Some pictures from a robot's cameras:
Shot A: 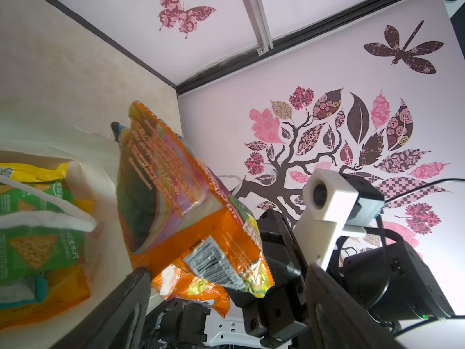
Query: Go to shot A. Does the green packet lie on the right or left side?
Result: Left.
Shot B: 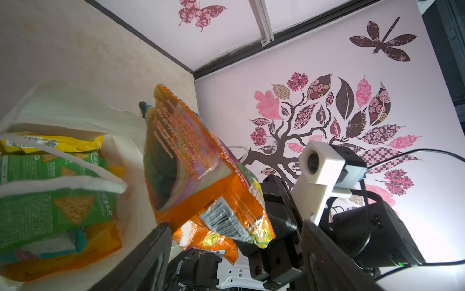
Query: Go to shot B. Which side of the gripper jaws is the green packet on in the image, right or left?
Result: Left.
